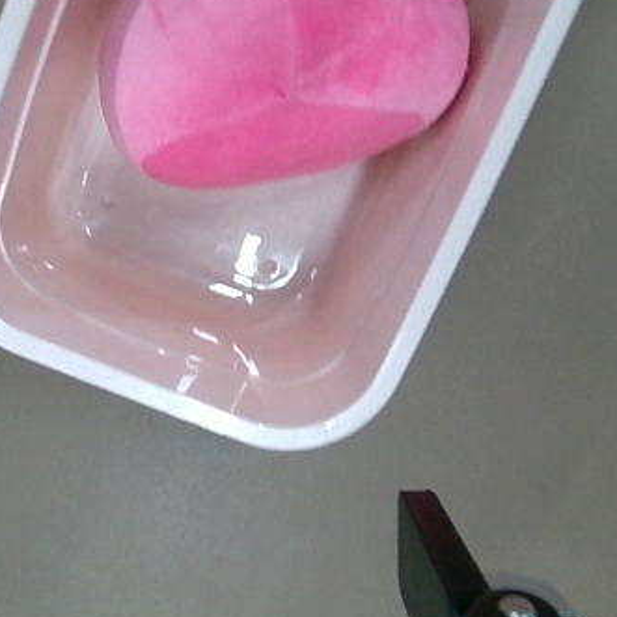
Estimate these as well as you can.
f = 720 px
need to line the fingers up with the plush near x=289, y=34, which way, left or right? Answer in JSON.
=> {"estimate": "right"}
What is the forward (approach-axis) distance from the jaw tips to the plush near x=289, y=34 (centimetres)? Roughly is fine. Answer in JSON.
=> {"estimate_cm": 18}
